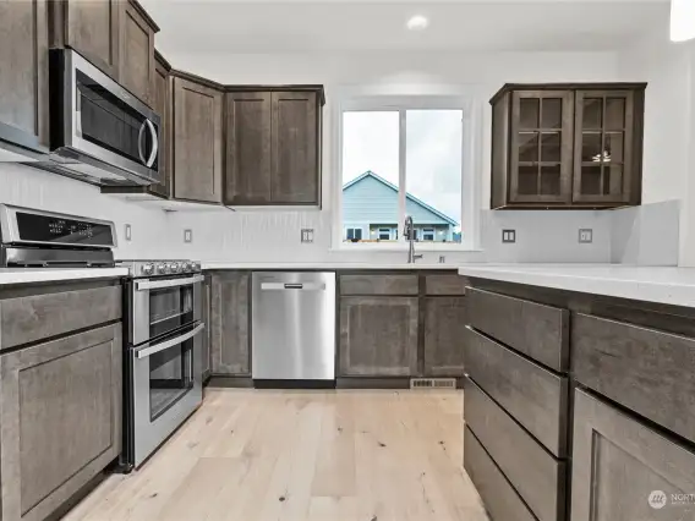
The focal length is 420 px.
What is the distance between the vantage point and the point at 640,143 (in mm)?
3208

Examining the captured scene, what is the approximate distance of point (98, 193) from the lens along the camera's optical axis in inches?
105

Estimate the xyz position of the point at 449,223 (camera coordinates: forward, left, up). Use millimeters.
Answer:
(3777, -911, 332)

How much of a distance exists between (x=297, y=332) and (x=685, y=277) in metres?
2.45

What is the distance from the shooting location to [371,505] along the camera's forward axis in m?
1.65

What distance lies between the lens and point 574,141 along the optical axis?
3.22 meters

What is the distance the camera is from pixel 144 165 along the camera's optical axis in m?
2.37

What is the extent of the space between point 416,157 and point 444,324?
1.58 m

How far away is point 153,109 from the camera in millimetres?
2645

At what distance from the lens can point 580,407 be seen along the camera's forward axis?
3.04 ft

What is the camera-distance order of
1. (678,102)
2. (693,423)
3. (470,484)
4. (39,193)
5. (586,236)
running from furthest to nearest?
1. (586,236)
2. (678,102)
3. (39,193)
4. (470,484)
5. (693,423)

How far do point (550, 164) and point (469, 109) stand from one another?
878mm

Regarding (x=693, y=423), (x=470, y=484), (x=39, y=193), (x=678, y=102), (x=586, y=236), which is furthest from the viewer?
(x=586, y=236)

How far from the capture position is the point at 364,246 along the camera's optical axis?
3.71 m

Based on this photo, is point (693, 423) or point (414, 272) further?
point (414, 272)

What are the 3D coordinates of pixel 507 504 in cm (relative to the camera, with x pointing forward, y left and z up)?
(132, -50, -76)

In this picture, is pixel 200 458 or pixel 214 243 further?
pixel 214 243

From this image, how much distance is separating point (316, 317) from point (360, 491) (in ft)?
4.64

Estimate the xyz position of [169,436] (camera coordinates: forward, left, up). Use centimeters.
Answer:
(227, 95, -94)

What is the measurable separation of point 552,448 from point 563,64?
3602mm

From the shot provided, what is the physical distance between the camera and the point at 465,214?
3754 millimetres

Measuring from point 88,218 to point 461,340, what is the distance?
8.16 ft

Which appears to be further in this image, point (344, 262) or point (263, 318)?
point (344, 262)
